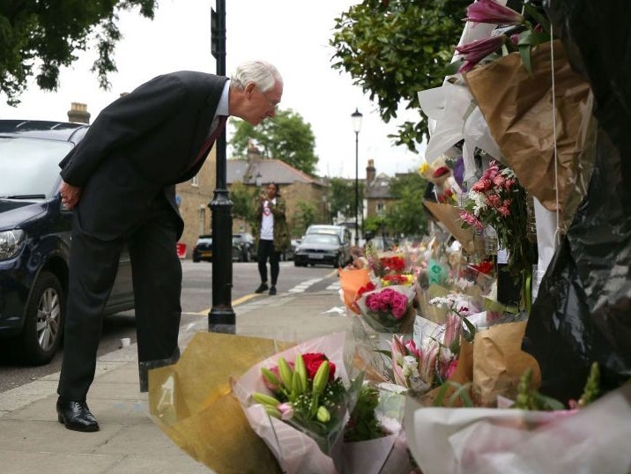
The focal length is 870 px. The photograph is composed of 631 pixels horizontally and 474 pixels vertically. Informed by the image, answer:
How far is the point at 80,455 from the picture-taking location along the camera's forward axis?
374 centimetres

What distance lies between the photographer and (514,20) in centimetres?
257

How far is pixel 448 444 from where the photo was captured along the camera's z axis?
5.16 ft

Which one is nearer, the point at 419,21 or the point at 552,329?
the point at 552,329

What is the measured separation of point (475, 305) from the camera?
13.3ft

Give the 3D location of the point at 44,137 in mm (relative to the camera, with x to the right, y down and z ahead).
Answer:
(-2208, -815, 7019)

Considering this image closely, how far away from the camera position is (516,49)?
255 cm

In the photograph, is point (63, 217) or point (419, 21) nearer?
point (63, 217)

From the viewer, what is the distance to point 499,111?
2361 millimetres

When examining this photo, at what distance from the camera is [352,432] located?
6.77 ft

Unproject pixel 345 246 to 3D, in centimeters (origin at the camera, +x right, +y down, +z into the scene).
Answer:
(129, 39, 3698)

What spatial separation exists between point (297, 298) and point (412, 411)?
1204 centimetres

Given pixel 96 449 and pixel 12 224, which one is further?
pixel 12 224

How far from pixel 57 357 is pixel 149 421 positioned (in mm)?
2752

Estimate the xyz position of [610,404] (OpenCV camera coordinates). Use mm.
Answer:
(536, 305, 1596)

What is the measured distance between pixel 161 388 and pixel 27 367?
4.69 metres

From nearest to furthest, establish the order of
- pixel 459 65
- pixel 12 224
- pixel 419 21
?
pixel 459 65
pixel 12 224
pixel 419 21

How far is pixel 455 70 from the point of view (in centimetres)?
279

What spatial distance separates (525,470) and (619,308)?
35cm

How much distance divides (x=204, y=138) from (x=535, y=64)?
200cm

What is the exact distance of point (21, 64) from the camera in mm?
20001

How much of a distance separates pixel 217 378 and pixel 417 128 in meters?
8.30

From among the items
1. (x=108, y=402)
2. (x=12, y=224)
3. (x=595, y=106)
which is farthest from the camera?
(x=12, y=224)
